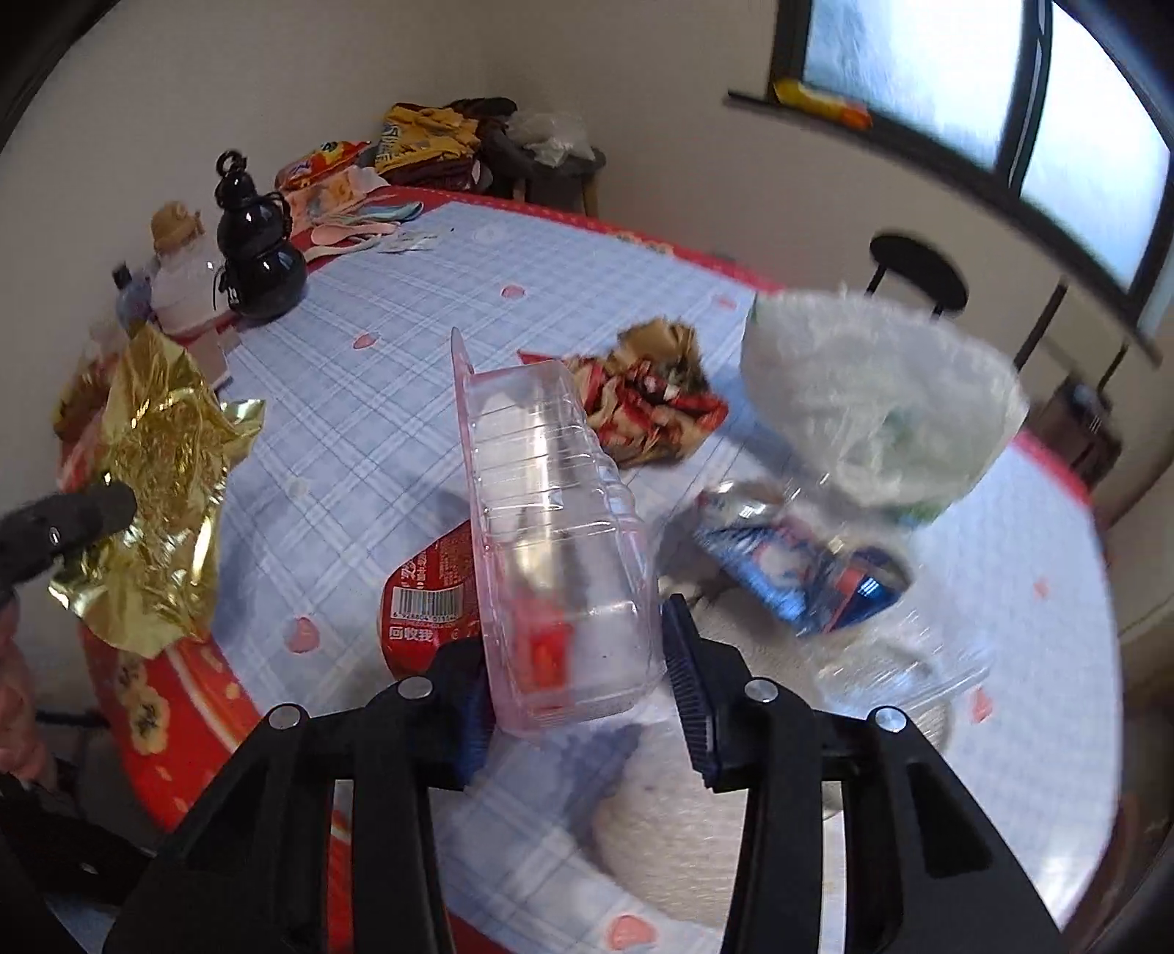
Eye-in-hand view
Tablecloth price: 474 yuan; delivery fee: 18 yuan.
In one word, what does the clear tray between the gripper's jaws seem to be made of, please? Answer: Plastic
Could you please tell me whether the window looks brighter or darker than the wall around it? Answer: The window looks noticeably brighter than the wall around it.
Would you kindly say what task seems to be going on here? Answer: A gripper seems to be picking up used packaging from a table, perhaps to tidy it.
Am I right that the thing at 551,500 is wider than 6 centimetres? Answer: no
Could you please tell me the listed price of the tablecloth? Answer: The tablecloth is listed at 474 yuan.
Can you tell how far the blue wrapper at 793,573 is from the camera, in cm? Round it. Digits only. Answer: 20
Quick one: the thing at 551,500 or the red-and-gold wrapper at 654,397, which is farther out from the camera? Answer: red-and-gold wrapper
